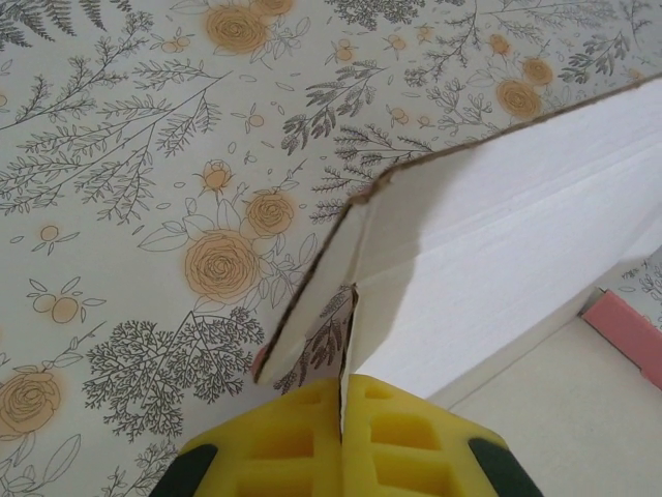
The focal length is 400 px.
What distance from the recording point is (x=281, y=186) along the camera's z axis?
0.245m

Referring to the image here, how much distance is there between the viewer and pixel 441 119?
291mm

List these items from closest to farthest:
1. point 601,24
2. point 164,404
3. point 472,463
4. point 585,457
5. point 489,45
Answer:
1. point 472,463
2. point 164,404
3. point 585,457
4. point 489,45
5. point 601,24

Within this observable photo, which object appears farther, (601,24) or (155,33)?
(601,24)

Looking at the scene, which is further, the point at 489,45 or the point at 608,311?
the point at 489,45

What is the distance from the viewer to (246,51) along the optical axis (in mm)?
275

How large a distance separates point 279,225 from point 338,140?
0.242 feet

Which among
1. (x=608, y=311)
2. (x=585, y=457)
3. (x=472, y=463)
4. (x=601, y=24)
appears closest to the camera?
(x=472, y=463)

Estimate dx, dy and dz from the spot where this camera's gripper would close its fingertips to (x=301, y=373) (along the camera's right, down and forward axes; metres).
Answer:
(-0.019, 0.030, 0.116)

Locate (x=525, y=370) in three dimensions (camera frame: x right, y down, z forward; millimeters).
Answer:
(111, 70, 233)

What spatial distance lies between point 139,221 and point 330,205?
0.109 meters

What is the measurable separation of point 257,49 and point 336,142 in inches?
3.49

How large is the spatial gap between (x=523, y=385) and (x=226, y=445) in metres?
0.211

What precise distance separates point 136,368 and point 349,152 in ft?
0.574

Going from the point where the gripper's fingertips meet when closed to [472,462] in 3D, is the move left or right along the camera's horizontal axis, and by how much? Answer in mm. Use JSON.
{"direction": "right", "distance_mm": 18}

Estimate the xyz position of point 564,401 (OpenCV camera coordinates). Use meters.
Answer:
(0.131, 0.086, 0.227)

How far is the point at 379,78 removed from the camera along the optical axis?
0.959 feet

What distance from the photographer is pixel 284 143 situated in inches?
10.08

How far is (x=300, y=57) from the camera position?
28.3 centimetres

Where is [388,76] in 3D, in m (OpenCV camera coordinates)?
(0.039, -0.127, 0.294)

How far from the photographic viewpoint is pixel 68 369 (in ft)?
0.617

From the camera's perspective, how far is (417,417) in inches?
2.82

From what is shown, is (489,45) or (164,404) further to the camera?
(489,45)

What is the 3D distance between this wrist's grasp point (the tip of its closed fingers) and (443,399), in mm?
133

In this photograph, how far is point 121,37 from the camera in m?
0.257

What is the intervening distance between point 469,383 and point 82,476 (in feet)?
0.622

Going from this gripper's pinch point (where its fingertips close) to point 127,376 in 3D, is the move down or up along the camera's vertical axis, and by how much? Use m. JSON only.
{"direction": "down", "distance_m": 0.027}
